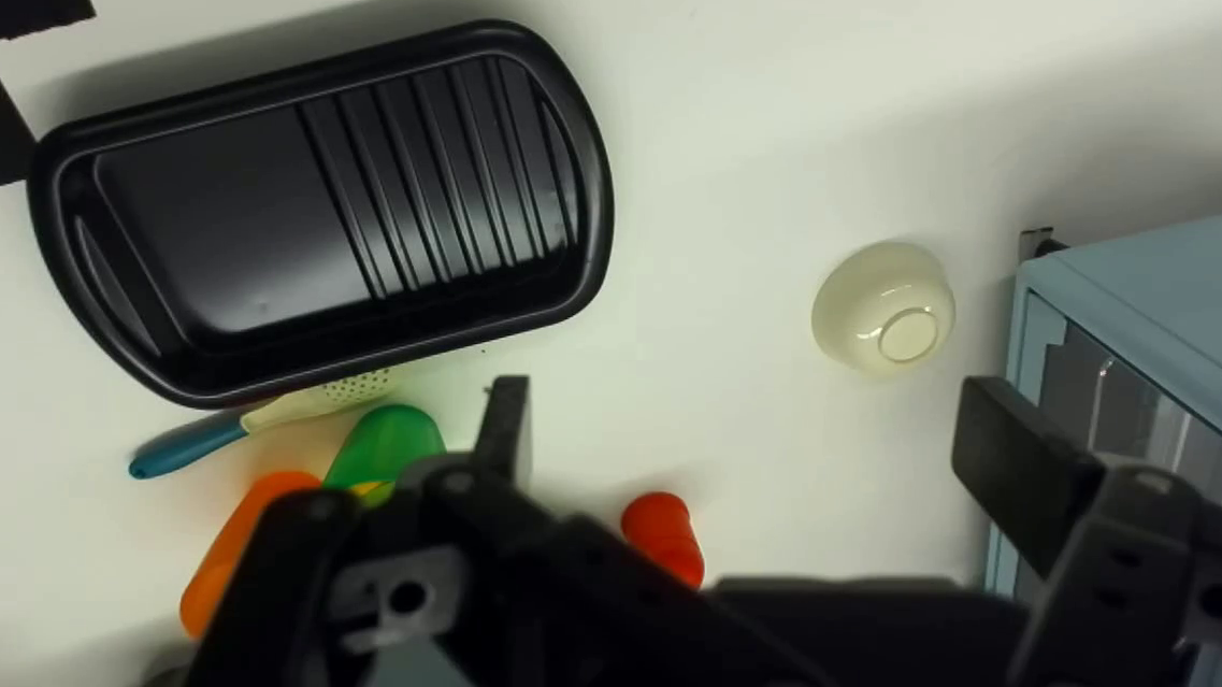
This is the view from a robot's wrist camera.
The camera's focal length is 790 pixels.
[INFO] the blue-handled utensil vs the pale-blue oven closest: the pale-blue oven
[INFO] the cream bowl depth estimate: 43.0 centimeters
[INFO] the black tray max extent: 25.8 centimeters
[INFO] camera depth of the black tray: 39.0 centimeters
